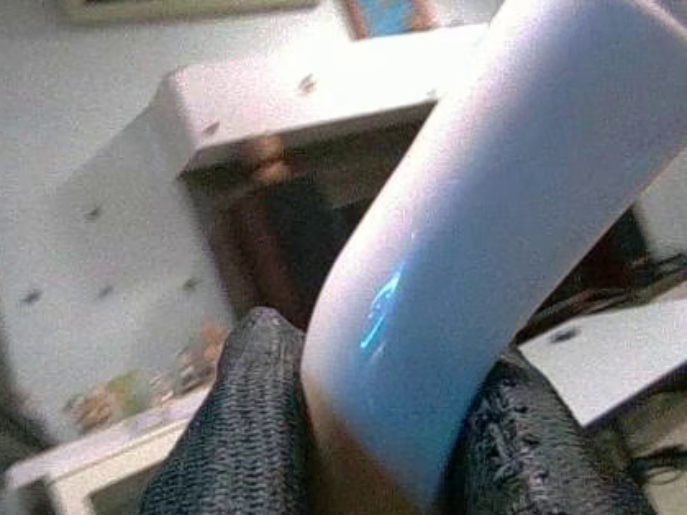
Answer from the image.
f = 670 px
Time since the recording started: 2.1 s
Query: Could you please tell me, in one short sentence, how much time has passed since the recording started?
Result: It has been 2.1 s since the recording started.
Query: What is the depth value of the point located at (518, 186)?
Result: Maybe 0.069 meters.
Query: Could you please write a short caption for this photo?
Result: Gripper holding a glossy, pale curved object
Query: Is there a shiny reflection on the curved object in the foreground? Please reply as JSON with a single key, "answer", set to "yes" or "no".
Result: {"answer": "yes"}
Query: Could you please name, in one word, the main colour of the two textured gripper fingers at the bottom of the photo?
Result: Black
Query: depth from camera for the spot at (409, 296)
Result: About 0.070 meters from the camera.
Query: Where along the depth axis is the spot at (272, 319), counting from the camera?
Result: 0.085 meters.
